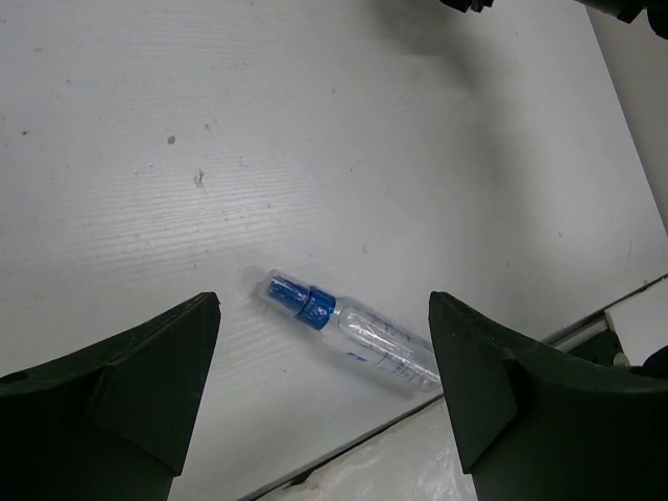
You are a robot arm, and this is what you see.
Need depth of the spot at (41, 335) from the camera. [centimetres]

It's about 19.3 centimetres away.

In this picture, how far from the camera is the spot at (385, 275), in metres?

Approximately 0.295 metres.

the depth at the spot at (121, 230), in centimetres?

It's about 21.9 centimetres away.

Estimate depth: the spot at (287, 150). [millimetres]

Estimated at 278 millimetres.

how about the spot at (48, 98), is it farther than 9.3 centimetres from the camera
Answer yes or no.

Yes

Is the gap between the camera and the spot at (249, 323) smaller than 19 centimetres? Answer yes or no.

No

